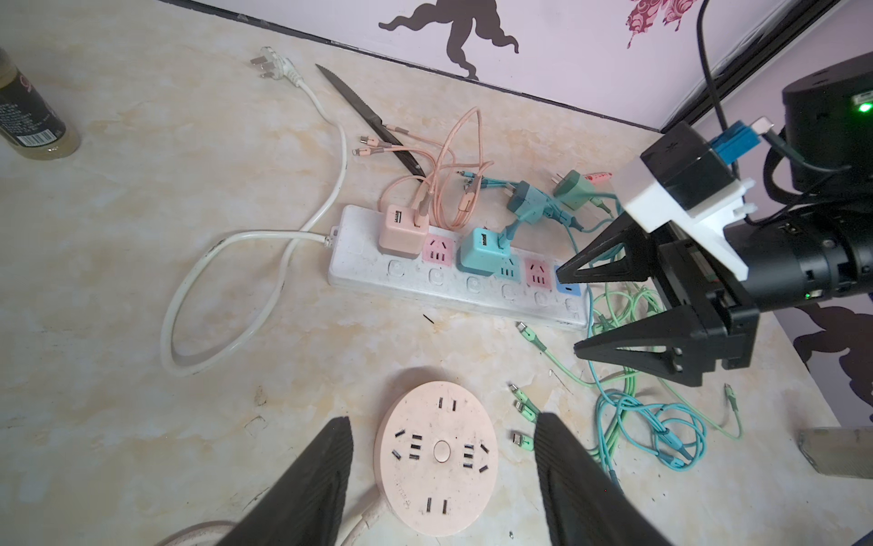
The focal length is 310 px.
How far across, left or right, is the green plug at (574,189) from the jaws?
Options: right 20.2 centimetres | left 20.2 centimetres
right 20.2 centimetres
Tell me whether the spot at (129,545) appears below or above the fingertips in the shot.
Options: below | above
below
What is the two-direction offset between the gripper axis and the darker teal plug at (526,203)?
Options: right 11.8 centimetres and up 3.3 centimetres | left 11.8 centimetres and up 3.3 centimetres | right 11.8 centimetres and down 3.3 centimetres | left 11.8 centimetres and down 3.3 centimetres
right 11.8 centimetres and down 3.3 centimetres
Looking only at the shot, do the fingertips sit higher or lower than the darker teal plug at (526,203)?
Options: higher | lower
lower
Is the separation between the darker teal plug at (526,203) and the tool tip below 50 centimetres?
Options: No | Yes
Yes
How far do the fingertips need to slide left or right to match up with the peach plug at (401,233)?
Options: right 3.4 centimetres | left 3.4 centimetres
left 3.4 centimetres
